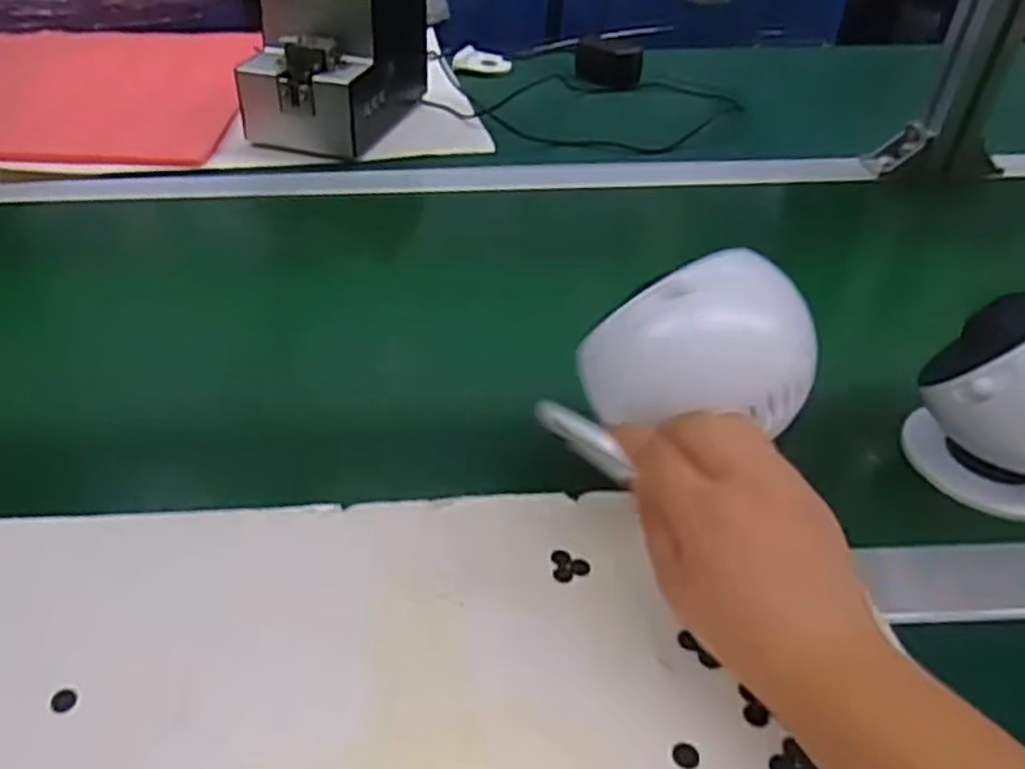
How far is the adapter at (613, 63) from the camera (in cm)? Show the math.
Opposite edges: (574, 63), (643, 63)
Physical size ≈ 8.1 cm
Apparent size = 643 − 574 = 69 px
Focal length ≈ 800 px
Distance = focal length × physical size / apparent size = 800 × 8.1 / 69 = 93.9 cm
